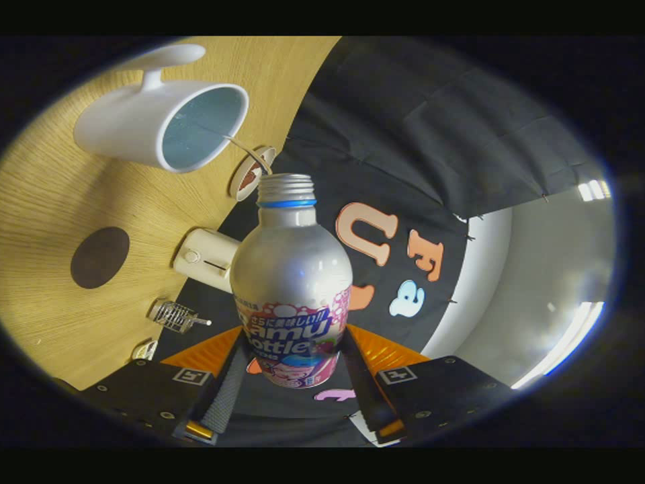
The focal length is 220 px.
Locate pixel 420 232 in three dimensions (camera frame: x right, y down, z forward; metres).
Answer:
(0.467, -0.056, 0.976)

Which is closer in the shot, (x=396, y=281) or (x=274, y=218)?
(x=274, y=218)

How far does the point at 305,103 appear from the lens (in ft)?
2.178

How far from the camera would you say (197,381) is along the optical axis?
5.9 centimetres

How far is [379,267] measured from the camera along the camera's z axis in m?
0.893

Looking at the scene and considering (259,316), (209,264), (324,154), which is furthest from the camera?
(324,154)

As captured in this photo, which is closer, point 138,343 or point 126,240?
point 126,240

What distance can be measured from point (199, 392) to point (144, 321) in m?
0.496

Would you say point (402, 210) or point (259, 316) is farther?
point (402, 210)

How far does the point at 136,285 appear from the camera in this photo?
0.265 metres

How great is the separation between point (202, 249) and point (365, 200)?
68.0 centimetres

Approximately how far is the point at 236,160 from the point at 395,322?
963 millimetres

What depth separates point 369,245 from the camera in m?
0.884

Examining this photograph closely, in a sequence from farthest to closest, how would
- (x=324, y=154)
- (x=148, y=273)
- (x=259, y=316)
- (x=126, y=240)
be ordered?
(x=324, y=154) → (x=148, y=273) → (x=126, y=240) → (x=259, y=316)

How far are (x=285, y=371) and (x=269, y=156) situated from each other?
0.586m

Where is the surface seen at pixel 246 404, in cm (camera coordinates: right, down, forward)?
(-29.2, 80.8, 65.6)

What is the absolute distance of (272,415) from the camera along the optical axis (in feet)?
2.276

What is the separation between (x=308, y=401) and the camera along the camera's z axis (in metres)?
0.748

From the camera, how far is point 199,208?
0.388 m

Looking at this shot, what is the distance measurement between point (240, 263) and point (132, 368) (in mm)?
81

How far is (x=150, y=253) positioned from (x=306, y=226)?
1.041 ft

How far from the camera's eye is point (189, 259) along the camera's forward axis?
0.385 metres

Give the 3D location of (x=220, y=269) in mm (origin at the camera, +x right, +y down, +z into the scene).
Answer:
(-210, 66, 419)
